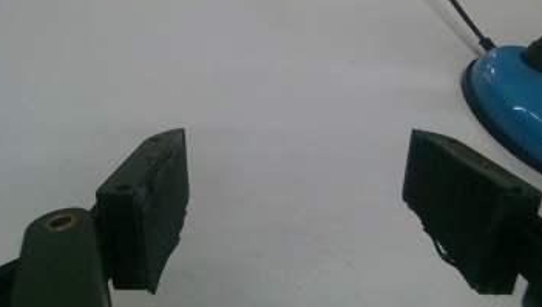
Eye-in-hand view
Please report the distance between the lens and pixel 153,167.
7.6cm or so.
Quick one: depth of pixel 338,60?
That's 25.7cm.
Camera distance of pixel 277,207?
Maybe 16.6cm.
Find the depth of pixel 249,77.
I'd say 21.9cm.
Please tell me the depth of pixel 247,250 as seen from the camera.
I'd say 14.9cm.
